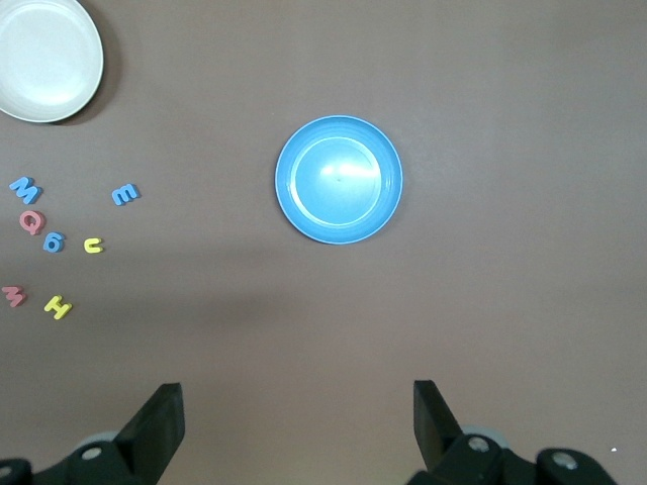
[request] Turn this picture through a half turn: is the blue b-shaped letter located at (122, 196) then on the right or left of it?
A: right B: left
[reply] A: right
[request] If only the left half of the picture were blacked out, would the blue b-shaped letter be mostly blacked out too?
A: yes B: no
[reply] A: yes
